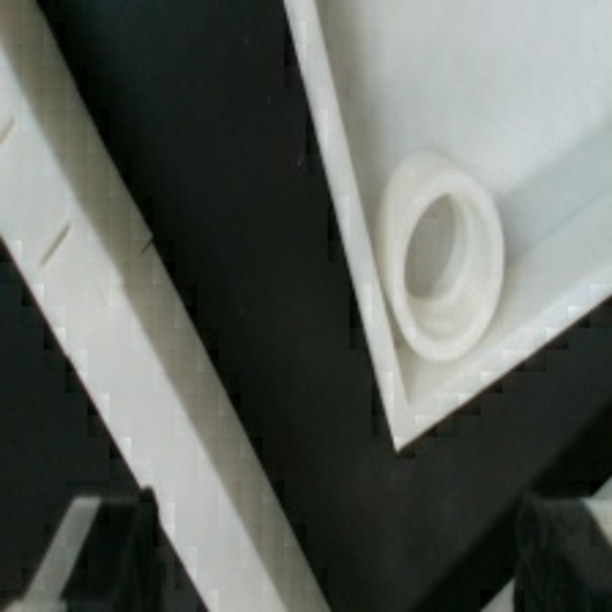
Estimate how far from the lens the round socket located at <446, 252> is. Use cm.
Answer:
14.2 cm
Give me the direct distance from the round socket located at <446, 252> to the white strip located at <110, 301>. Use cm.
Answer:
10.2 cm
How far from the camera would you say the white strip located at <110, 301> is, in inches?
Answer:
4.6 in
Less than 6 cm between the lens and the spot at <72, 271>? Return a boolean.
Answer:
false
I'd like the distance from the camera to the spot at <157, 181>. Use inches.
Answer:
5.4 in
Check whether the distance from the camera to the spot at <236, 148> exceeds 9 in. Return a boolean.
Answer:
false
